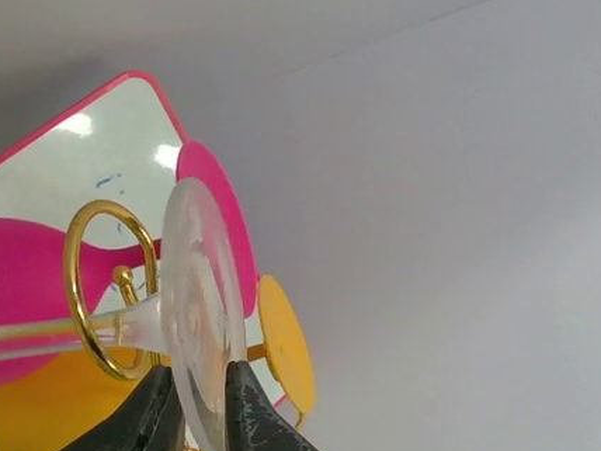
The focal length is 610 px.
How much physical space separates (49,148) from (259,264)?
312 mm

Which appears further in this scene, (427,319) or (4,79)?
(427,319)

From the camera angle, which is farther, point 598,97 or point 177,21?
point 598,97

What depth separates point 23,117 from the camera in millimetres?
593

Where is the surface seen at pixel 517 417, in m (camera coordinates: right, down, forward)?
(0.242, 0.218, 0.692)

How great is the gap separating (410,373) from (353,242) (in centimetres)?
16.5

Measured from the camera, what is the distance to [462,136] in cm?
69.8

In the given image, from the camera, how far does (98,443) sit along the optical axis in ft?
0.282

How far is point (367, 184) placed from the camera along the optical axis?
713mm

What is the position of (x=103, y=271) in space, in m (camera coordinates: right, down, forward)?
(-0.086, 0.020, 0.254)

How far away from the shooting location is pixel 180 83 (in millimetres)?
645

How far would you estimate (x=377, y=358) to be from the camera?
71.0cm

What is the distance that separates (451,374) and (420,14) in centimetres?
39.6

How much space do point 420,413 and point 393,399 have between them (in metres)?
0.034

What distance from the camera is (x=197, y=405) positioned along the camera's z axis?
0.129 m

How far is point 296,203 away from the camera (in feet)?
2.373

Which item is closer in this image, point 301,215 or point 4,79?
point 4,79
